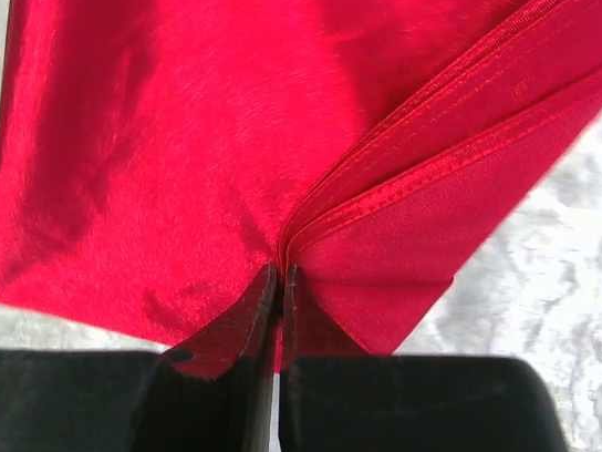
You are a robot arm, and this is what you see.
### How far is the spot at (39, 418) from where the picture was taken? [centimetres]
3 cm

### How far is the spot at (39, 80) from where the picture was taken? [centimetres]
15 cm

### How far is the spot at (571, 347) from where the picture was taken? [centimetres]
19 cm

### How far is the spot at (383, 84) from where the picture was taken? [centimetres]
15 cm

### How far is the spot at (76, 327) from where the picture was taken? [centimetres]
19 cm

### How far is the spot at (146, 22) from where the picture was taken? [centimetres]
15 cm

